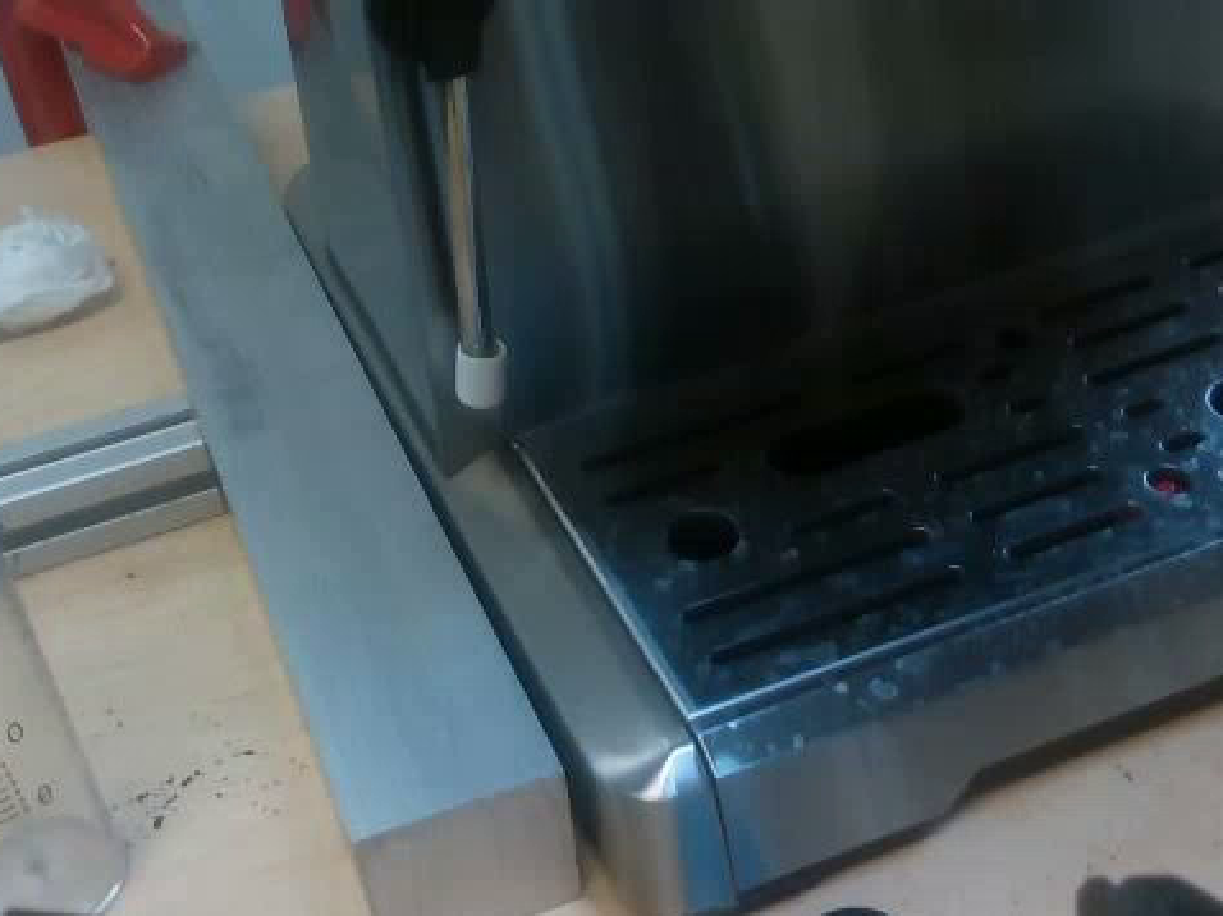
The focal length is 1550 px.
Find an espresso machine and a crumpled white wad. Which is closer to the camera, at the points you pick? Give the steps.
Espresso machine: pixel (924, 308), depth ≈ 44.6 cm
Crumpled white wad: pixel (34, 269), depth ≈ 56.7 cm
Depths: 44.6 < 56.7
Answer: espresso machine
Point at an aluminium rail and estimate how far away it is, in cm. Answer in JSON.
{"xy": [52, 487], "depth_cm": 47.6}
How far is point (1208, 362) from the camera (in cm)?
41.7
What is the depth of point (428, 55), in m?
0.334
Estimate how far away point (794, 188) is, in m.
0.406
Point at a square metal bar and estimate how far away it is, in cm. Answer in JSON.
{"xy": [336, 564], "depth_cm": 40.6}
